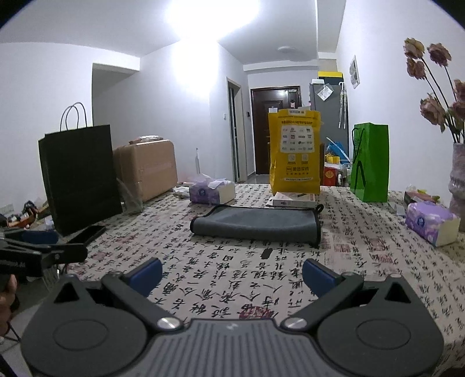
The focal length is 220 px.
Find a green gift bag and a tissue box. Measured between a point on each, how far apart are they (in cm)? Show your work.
Green gift bag: at (370, 166), depth ≈ 59.6 cm
Tissue box: at (218, 191), depth ≈ 68.2 cm
Difference in the image plane ≈ 50.4 cm
Depth difference = 68.2 - 59.6 = 8.6 cm
Distance = √(difference in the image plane² + depth difference²) = √(50.4² + 8.6²) = 51.1 cm
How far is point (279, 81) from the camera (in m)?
4.234
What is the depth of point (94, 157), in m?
0.581
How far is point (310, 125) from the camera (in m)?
0.659
